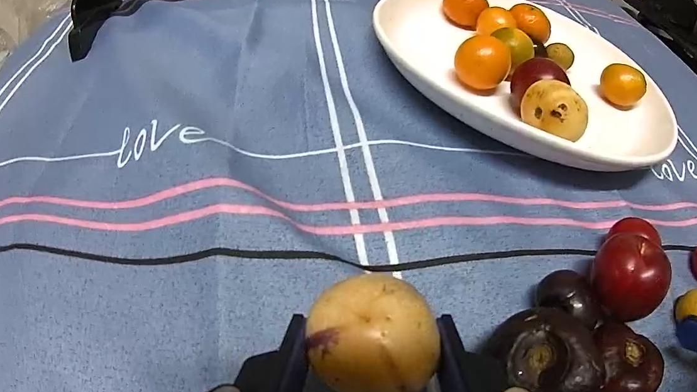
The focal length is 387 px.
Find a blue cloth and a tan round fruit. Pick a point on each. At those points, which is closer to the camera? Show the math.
Blue cloth: at (119, 267), depth: about 15.0 cm
Tan round fruit: at (374, 339), depth: about 9.8 cm
Depths: 9.8 < 15.0
Closer: tan round fruit
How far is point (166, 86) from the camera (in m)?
0.23
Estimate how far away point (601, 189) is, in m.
0.21
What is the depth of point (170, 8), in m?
0.31
